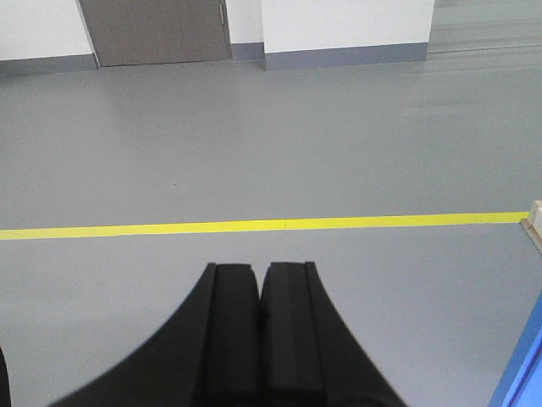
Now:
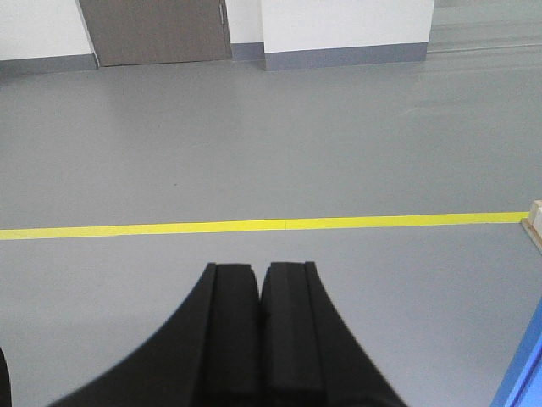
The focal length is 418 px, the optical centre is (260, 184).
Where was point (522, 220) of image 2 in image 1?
[521, 220]
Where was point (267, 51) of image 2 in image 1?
[267, 51]
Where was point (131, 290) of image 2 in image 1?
[131, 290]
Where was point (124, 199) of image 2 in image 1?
[124, 199]
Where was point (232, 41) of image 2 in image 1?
[232, 42]
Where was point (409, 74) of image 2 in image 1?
[409, 74]
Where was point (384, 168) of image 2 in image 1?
[383, 168]
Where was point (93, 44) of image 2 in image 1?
[93, 44]
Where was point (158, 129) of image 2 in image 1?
[158, 129]
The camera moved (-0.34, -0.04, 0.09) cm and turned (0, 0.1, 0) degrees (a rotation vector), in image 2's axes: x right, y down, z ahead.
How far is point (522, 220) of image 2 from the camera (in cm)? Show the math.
In image 1: (521, 220)
Lens distortion: small
With the camera's turn undone = (521, 220) rotated by (0, -0.1, 0) degrees = (520, 220)
Parallax in x = 520 - 522 = -2 px, too small to triangulate
Depth by eye ~ 136.3 cm
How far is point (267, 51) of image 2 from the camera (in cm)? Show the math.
In image 1: (267, 51)
Lens distortion: small
With the camera's turn undone = (267, 51) rotated by (0, -0.1, 0) degrees = (266, 51)
Parallax in x = 266 - 267 = -1 px, too small to triangulate
Depth by eye ~ 254.3 cm
